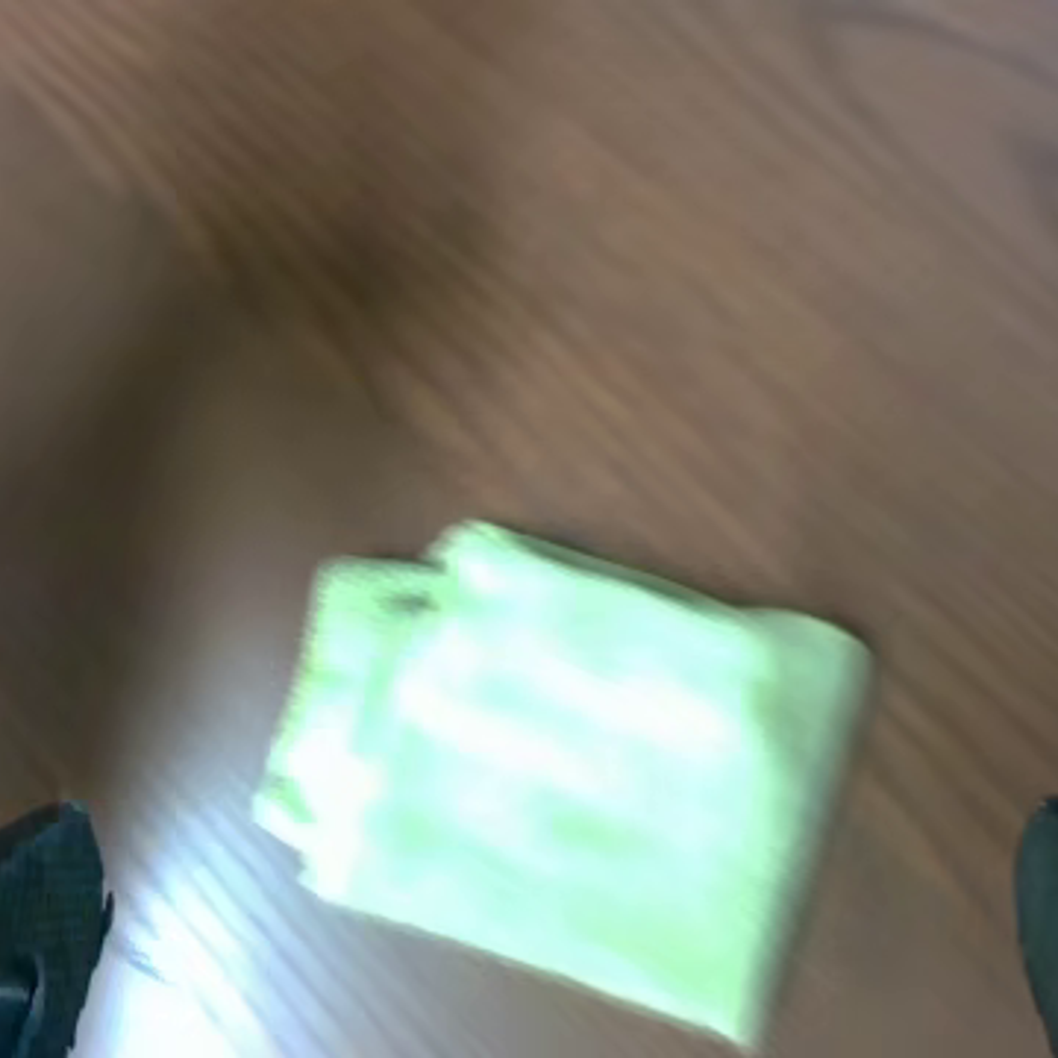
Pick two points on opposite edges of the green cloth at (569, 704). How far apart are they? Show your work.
Physical size ~ 12.2 cm
Opposite edges: (493, 950), (612, 569)
Apparent size = sqrt((612 - 493)**2 + (950 - 569)**2) = 399 px
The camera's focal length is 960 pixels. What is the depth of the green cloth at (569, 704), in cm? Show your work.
Depth = focal length * physical size / apparent size = 960 * 12.2 / 399 = 29.4 cm
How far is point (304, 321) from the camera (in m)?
0.355
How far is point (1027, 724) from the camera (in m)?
0.311
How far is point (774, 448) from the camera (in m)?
0.339
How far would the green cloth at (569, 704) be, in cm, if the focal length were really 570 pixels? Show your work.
Depth = focal length * physical size / apparent size = 570 * 12.2 / 399 = 17.4 cm
